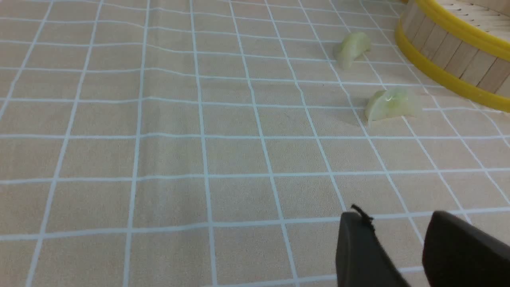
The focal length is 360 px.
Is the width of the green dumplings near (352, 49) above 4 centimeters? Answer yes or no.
no
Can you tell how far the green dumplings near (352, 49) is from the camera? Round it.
about 0.42 meters
